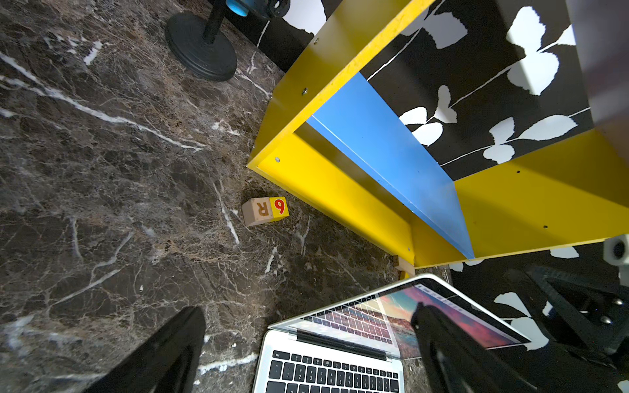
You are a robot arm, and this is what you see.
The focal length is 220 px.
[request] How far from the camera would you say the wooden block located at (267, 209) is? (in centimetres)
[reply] 30.6 centimetres
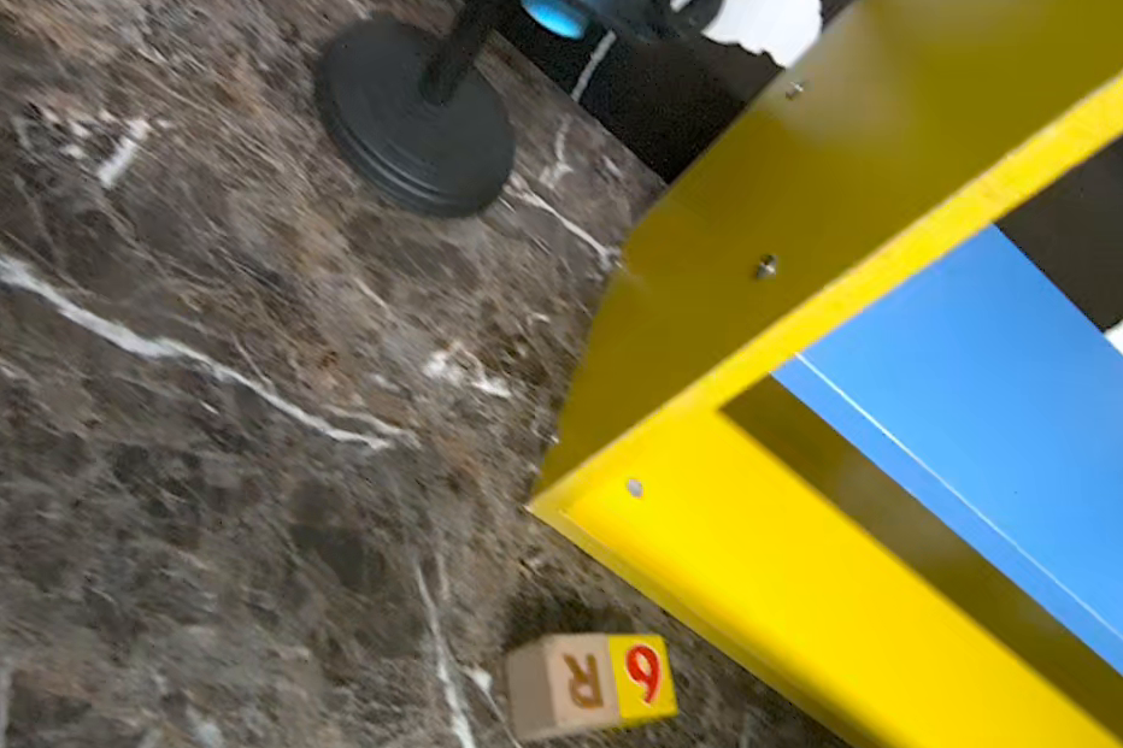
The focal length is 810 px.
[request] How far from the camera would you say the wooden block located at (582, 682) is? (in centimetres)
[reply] 29.4 centimetres
